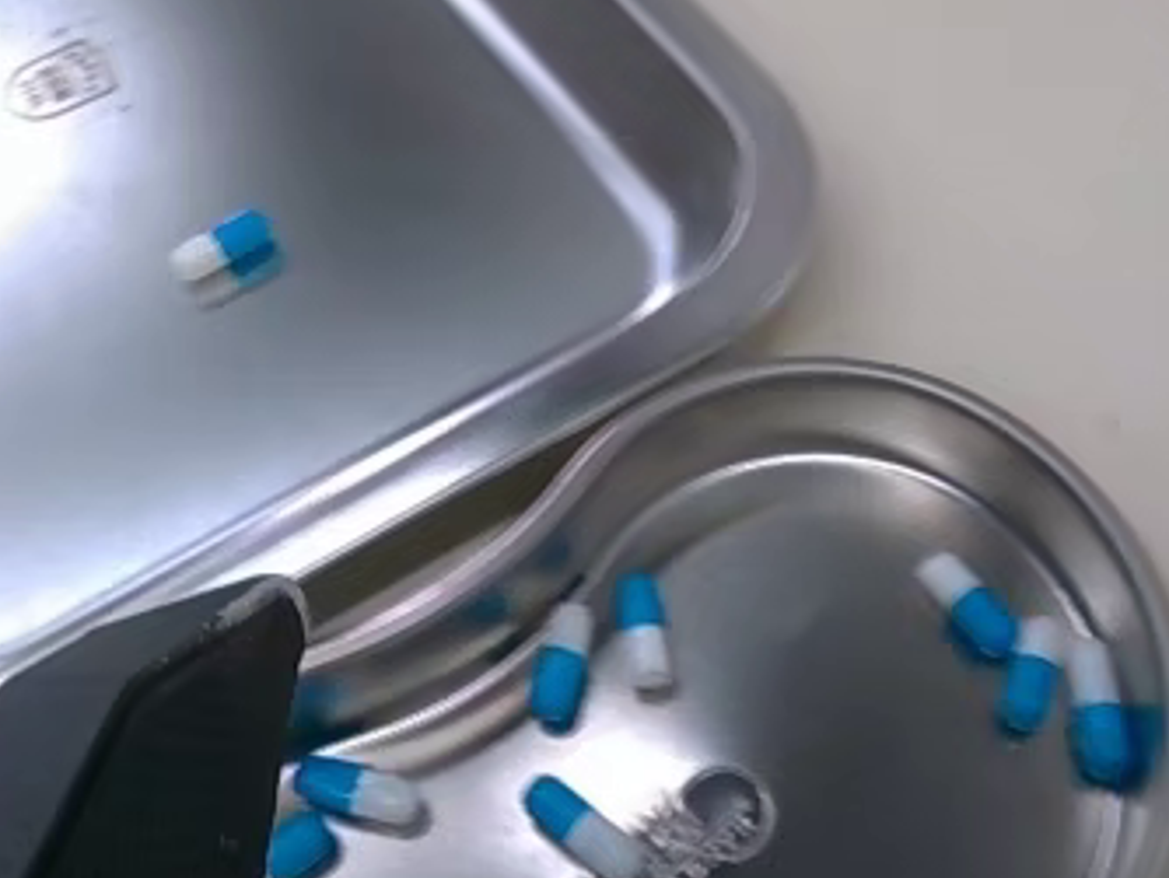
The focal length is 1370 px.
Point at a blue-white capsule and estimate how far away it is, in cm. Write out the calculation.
Position in the image: (558, 669)
Endpoints: (553, 732), (568, 604)
Size in the image = √((568 − 553)² + (732 − 604)²) = 129 px
Actual size ≈ 2.1 cm
Distance = focal length × actual size / size in the image = 1370 × 2.1 / 129 = 22.3 cm
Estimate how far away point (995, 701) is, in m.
0.22
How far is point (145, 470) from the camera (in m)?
0.25
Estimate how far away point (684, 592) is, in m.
0.23
